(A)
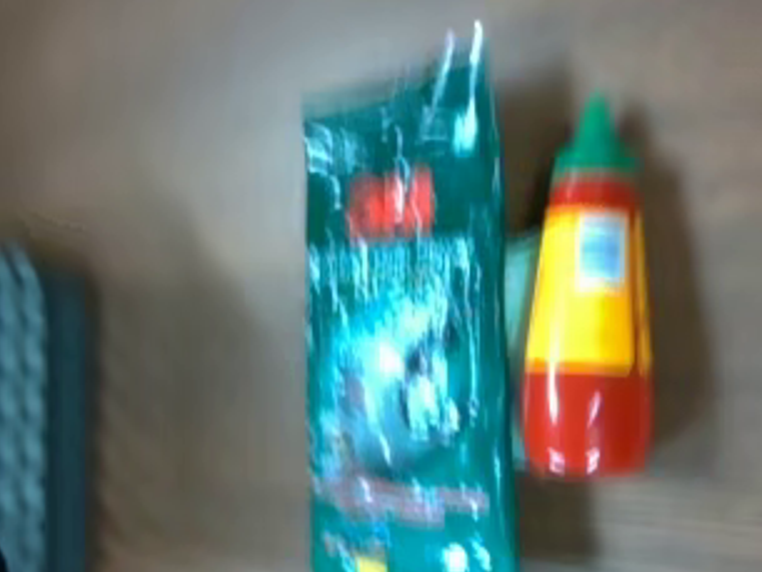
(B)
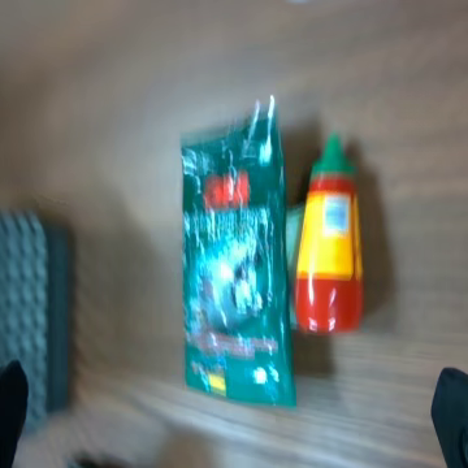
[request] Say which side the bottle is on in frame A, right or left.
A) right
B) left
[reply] A
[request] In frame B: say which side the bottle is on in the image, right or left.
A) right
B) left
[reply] A
